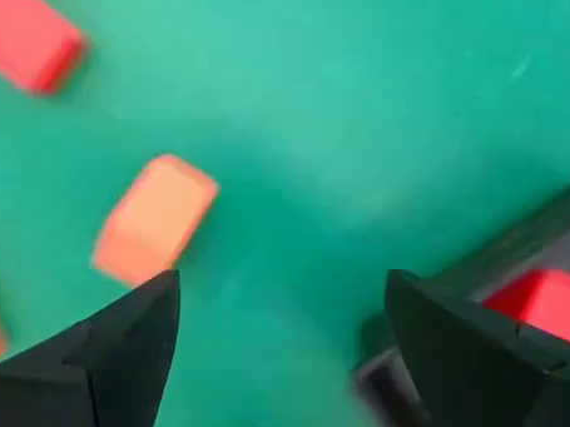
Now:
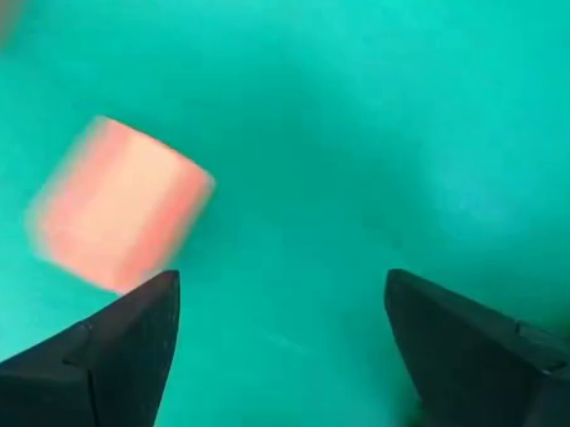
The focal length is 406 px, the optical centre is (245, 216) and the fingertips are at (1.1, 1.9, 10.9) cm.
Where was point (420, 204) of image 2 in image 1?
[341, 204]
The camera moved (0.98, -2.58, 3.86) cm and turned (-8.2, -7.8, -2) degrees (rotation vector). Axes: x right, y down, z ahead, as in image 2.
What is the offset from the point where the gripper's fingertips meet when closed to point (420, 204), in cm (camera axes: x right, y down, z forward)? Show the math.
Match in image 1: (341, 204)
Lens distortion: small
With the camera's turn undone = (341, 204) rotated by (8.2, 7.8, 2) degrees = (405, 148)
Shift in y = 148 - 204 = -56 px
Pixels from centre = 148 - 216 = -68 px
Depth = (focal length * move down - pixels from centre * move ahead) / shift = (406 * (-2.58) - (-68) * 3.86) / (-56) = (-1047.48 - (-262.48)) / (-56) = -785 / (-56) = 14.0 cm
Right of the camera = (x - centre x) * depth / focal length = (420 - 245) * 14.0 / 406 = 6.0 cm
Down from the camera = (y - centre y) * depth / focal length = (204 - 216) * 14.0 / 406 = -0.4 cm
From the fingertips = (right, down, depth) - fingertips = (6.0, -0.4, 14.0) - (1.1, 1.9, 10.9) = (4.9, -2.3, 3.1) cm
Between the fingers? no
